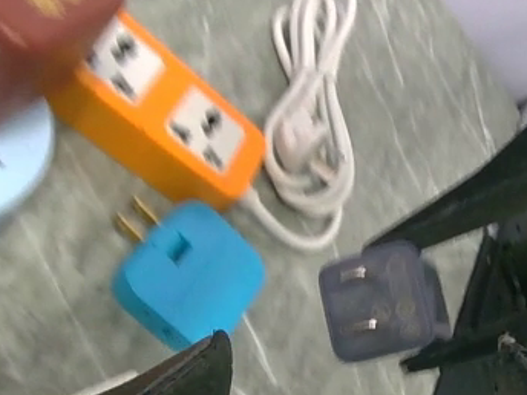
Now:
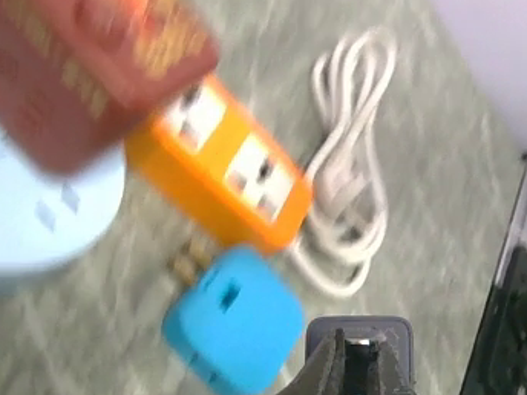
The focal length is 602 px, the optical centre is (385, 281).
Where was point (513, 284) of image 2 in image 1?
[507, 232]
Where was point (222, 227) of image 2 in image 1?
[171, 181]
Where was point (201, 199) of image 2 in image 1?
[145, 154]
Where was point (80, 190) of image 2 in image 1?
[4, 147]
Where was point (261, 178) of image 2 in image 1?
[208, 128]
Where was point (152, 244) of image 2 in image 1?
[98, 202]
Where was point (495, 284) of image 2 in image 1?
[487, 234]
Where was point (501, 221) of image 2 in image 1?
hidden
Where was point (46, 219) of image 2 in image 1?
out of view
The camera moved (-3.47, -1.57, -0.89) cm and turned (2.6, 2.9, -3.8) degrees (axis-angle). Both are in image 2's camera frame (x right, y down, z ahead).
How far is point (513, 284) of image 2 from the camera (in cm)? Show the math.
Match in image 1: (507, 232)
Lens distortion: small
Corrected for the turn = (507, 232) rotated by (-2.6, -2.9, 3.8) degrees = (477, 267)
Disparity in x = 477 - 513 = -36 px
Pixels from centre = 477 - 385 = 92 px
Depth = (focal length * move right - pixels from centre * move ahead) / disparity = (602 * (-3.47) - 92 * (-0.89)) / (-36) = (-2088.94 - (-81.88)) / (-36) = -2007.06 / (-36) = 55.8 cm
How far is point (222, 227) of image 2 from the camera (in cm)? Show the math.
Match in image 1: (171, 181)
Lens distortion: small
Corrected for the turn = (171, 181) rotated by (-2.6, -2.9, 3.8) degrees = (144, 192)
Disparity in x = 144 - 222 = -78 px
Pixels from centre = 144 - 385 = -241 px
Depth = (focal length * move right - pixels from centre * move ahead) / disparity = (602 * (-3.47) - (-241) * (-0.89)) / (-78) = (-2088.94 - 214.49) / (-78) = -2303.43 / (-78) = 29.5 cm
